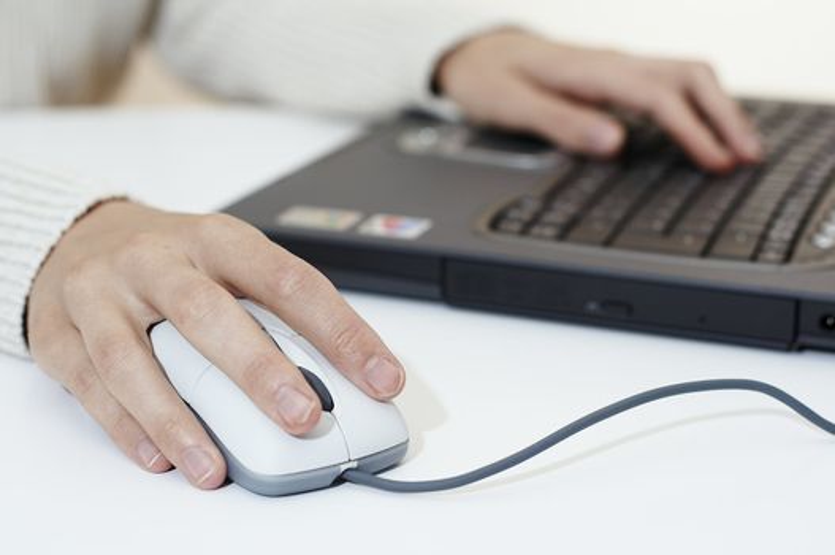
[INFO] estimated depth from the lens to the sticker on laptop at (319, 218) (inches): 32.3
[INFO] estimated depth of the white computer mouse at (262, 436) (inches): 24.6
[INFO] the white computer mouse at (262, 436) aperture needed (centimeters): 5.3
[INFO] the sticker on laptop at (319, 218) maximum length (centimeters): 3.7
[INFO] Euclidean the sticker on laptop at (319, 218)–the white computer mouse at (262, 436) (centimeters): 20.9
